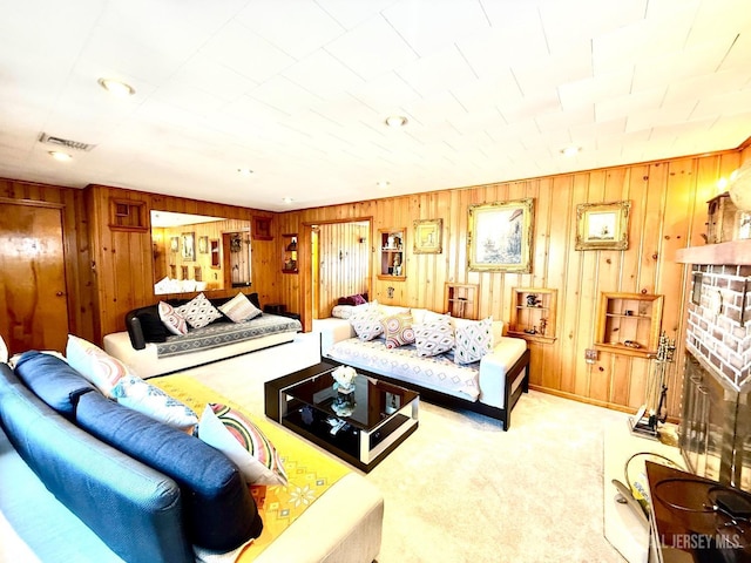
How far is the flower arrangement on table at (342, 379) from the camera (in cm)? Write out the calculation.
Endpoints: (344, 365), (344, 394)
Actual span ≈ 23.2 cm
Apparent span = 394 − 365 = 29 px
Focal length ≈ 310 px
Distance from the camera = focal length × actual span / apparent span = 310 × 23.2 / 29 = 248.0 cm
